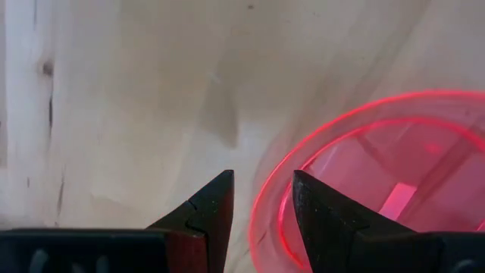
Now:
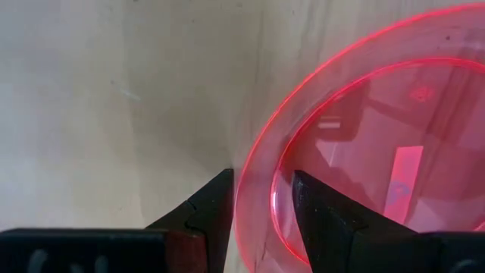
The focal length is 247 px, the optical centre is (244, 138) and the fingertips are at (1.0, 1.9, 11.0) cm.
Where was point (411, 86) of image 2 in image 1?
[426, 139]
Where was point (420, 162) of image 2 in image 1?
[412, 200]
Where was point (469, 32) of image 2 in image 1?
[480, 115]
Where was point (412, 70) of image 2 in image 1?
[431, 128]
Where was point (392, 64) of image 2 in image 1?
[419, 118]
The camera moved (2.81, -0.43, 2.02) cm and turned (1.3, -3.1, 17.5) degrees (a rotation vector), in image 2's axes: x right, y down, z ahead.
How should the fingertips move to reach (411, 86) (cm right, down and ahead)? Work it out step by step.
In image 1: (426, 139)
Lens distortion: small, but the parallax is too slight for a reliable depth
Depth by eye ≈ 9.8 cm
Right of the camera = (x - centre x) * depth / focal length = (411 - 244) * 9.8 / 247 = 6.6 cm
Down from the camera = (y - centre y) * depth / focal length = (86 - 138) * 9.8 / 247 = -2.1 cm
From the fingertips = (right, down, depth) - fingertips = (6.6, -2.1, 9.8) - (1.0, 1.9, 11.0) = (5.6, -4.0, -1.2) cm
Between the fingers? no
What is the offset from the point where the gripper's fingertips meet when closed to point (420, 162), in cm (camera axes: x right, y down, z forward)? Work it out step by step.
In image 1: (412, 200)
Lens distortion: small
Corrected for the turn = (412, 200) rotated by (-1.3, 3.1, -17.5) degrees = (445, 151)
Parallax in x = 445 - 420 = 25 px
Pixels from centre = 445 - 244 = 201 px
Depth = (focal length * move right - pixels from centre * move ahead) / parallax = (247 * 2.81 - 201 * 2.02) / 25 = (694.07 - 406.02) / 25 = 288.05 / 25 = 11.5 cm
Right of the camera ≈ 8.4 cm
Down from the camera ≈ 1.1 cm
From the fingertips = (right, down, depth) - fingertips = (8.4, 1.1, 11.5) - (1.0, 1.9, 11.0) = (7.4, -0.8, 0.5) cm
Between the fingers? no
